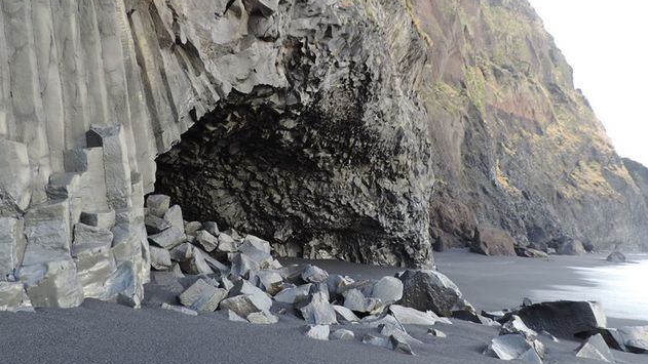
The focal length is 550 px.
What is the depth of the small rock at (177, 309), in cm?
430.9
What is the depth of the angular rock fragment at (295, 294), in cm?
553.9
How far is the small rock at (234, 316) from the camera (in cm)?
437.1
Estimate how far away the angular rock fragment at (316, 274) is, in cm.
697.7
